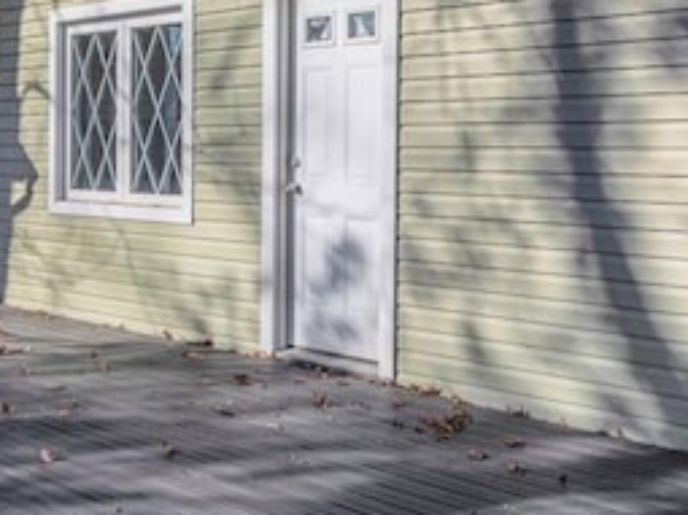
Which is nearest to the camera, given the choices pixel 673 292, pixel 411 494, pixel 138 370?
pixel 411 494

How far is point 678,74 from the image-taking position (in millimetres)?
4541

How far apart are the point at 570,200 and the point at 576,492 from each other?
138 centimetres

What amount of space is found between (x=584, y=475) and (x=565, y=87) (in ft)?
5.50

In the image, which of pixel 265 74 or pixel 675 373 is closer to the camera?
pixel 675 373

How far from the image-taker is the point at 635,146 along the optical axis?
470cm

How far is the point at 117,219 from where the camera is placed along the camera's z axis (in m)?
6.94

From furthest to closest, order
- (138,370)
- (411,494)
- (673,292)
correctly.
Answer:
(138,370)
(673,292)
(411,494)

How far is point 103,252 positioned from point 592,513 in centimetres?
414

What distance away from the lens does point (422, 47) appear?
5.36m

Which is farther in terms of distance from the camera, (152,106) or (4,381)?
(152,106)

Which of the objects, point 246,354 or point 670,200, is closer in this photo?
point 670,200

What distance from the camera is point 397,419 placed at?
4970 mm

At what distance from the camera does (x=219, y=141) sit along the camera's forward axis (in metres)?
6.31

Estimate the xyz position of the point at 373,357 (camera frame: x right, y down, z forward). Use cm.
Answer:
(14, 52, 586)

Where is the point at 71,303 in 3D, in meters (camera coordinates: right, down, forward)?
(-1.89, 0.33, 7.31)

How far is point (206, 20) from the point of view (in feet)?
20.7

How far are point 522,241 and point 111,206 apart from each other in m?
3.02

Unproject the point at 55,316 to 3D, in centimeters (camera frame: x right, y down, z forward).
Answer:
(-202, 42, 734)

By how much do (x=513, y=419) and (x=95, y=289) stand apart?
127 inches

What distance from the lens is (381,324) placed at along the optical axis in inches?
222

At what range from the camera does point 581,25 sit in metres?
4.80

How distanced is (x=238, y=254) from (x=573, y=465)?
2.53m
